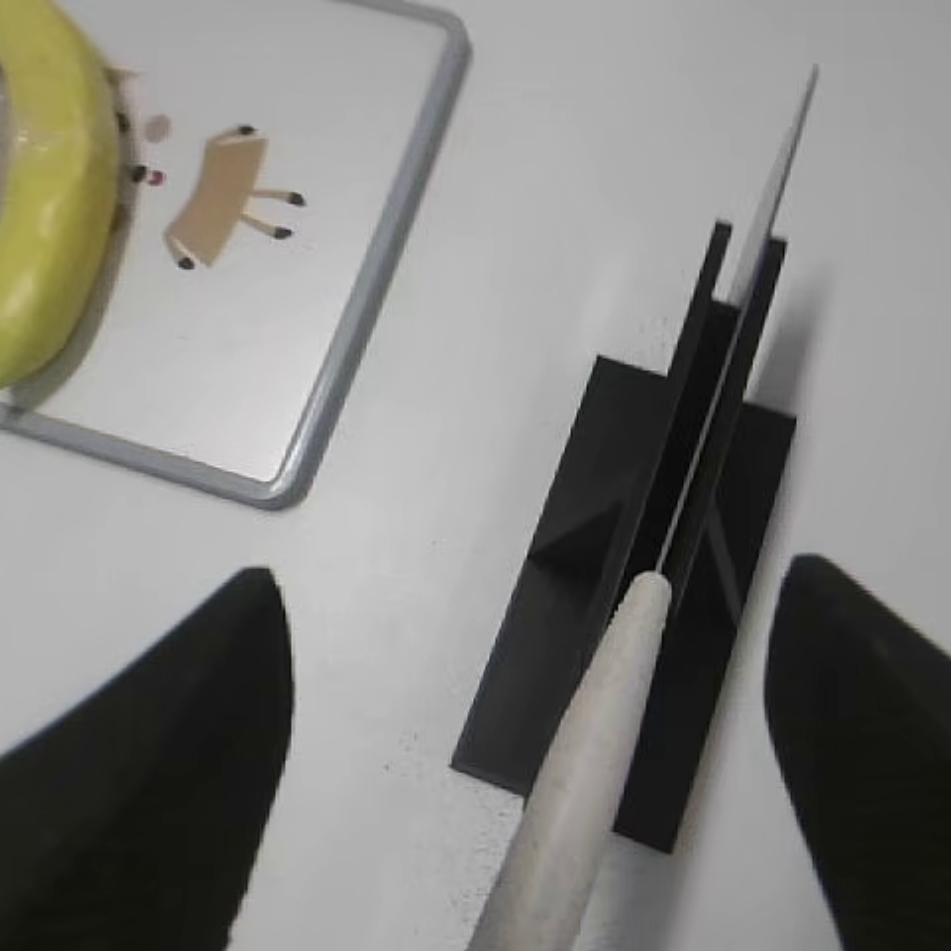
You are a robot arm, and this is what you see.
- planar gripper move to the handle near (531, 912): Left: 0.0 centimetres; down: 8.4 centimetres.
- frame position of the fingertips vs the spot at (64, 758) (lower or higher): Higher.
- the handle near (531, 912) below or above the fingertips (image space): Below.
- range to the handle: 18.4 centimetres.
